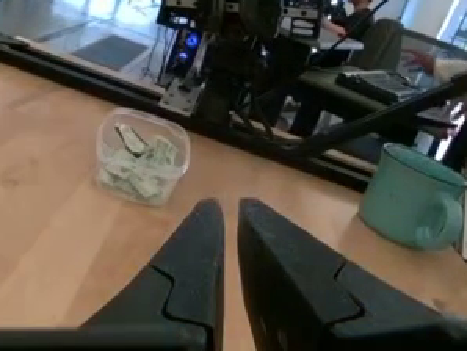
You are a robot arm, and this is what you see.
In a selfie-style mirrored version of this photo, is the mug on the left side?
yes
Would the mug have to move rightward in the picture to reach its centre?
no
